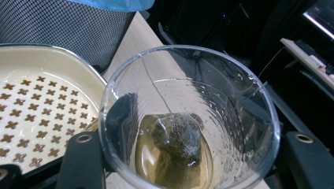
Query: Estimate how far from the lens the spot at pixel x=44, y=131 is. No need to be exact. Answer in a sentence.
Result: Along the camera's viewing axis, the spot at pixel x=44, y=131 is 0.14 metres out.
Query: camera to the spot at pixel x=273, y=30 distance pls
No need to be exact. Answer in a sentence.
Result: The range from the camera to the spot at pixel x=273, y=30 is 1.68 metres.
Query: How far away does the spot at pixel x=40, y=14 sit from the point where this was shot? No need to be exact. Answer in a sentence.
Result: The spot at pixel x=40, y=14 appears at a camera distance of 0.20 metres.
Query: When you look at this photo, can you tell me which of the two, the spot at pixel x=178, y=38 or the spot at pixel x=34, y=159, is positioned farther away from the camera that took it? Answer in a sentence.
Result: Between the spot at pixel x=178, y=38 and the spot at pixel x=34, y=159, the object deeper in the scene is the spot at pixel x=178, y=38.
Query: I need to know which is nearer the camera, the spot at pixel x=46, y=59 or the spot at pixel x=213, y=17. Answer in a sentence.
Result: Between the spot at pixel x=46, y=59 and the spot at pixel x=213, y=17, the one that comes first in depth is the spot at pixel x=46, y=59.
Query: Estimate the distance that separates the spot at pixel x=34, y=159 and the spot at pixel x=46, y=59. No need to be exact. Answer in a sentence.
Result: distance from the spot at pixel x=34, y=159 to the spot at pixel x=46, y=59 is roughly 0.10 metres
